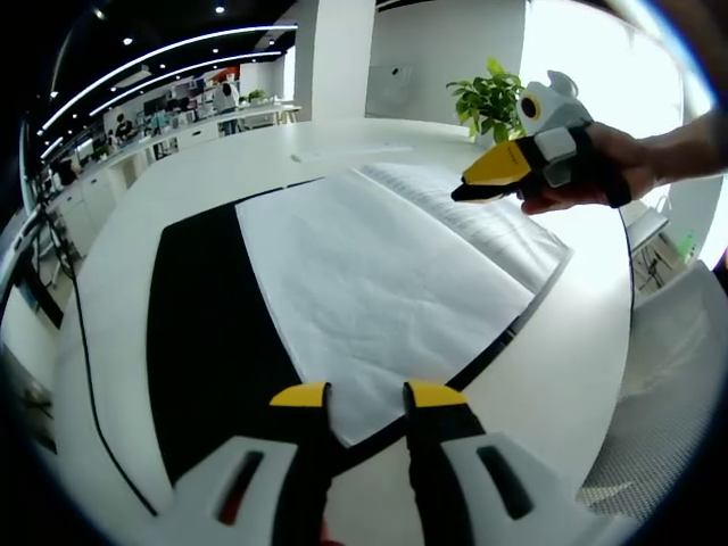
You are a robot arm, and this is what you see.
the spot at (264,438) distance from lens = 2.5 inches
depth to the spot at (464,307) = 6.6 inches
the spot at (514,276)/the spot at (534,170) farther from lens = the spot at (514,276)
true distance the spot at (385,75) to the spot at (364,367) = 145.3 inches
